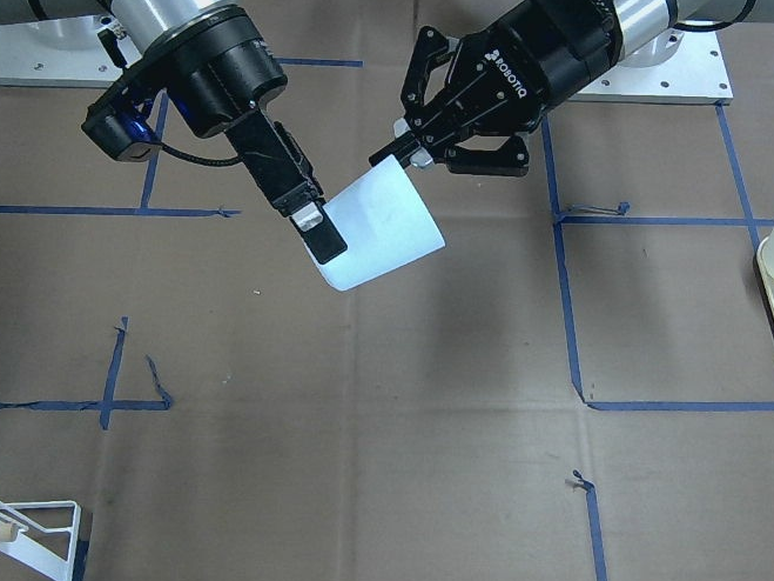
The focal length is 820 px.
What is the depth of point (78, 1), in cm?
61.7
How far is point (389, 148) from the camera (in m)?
0.582
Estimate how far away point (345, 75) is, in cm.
108.5
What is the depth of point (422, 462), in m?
0.828
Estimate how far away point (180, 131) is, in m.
1.027
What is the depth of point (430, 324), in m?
0.904
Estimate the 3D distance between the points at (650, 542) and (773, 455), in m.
0.168
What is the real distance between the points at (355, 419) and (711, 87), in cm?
65.2
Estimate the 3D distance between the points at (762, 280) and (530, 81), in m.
0.512
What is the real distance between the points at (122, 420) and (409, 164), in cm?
45.2
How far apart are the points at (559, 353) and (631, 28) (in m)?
0.421
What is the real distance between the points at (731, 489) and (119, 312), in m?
0.674
